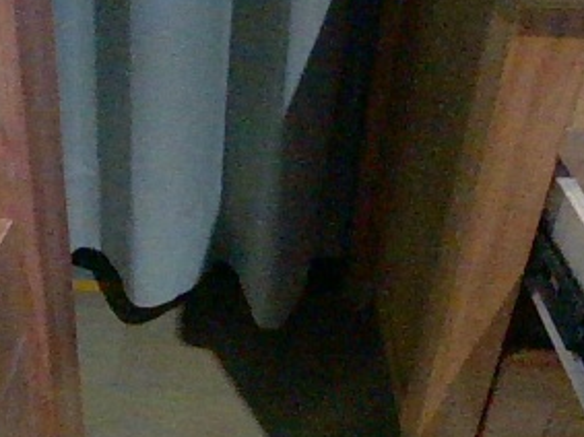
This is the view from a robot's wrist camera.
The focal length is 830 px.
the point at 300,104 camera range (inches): 30.6
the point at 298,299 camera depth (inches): 37.2
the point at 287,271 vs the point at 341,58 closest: point at 341,58
